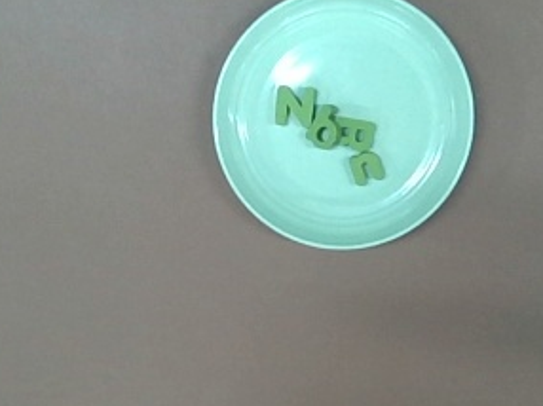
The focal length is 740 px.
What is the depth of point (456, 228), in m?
0.601
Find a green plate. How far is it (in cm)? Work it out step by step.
Position in the image: (378, 63)
Opposite edges: (213, 118), (473, 118)
Size in pixels = 473 - 213 = 260 px
Actual size ≈ 19.9 cm
Depth = focal length × actual size / size in pixels = 740 × 19.9 / 260 = 56.6 cm
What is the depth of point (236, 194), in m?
0.602
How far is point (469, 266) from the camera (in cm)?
60.7
